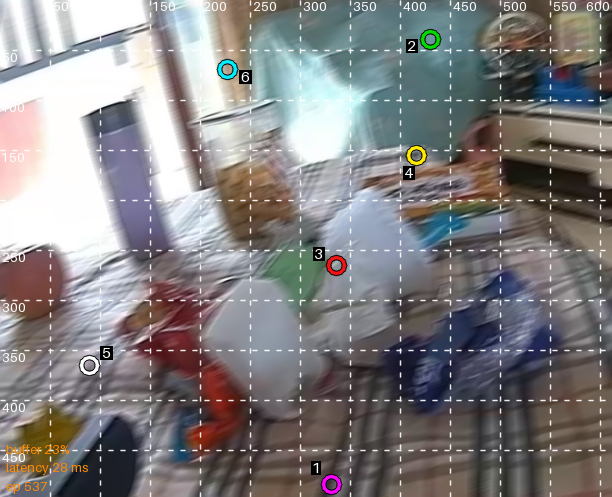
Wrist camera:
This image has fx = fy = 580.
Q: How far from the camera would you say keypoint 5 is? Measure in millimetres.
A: Around 461 mm.
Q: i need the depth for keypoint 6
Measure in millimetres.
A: Looks like 2615 mm.
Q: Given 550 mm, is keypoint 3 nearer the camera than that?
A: yep
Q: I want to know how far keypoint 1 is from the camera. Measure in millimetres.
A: 282 mm.
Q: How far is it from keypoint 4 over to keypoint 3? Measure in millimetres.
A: I get 506 mm.
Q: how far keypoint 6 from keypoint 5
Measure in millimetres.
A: Best guess: 2355 mm.
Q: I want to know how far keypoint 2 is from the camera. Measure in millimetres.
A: 2053 mm, roughly.
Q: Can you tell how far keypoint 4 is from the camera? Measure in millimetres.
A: Roughly 825 mm from the viewpoint.
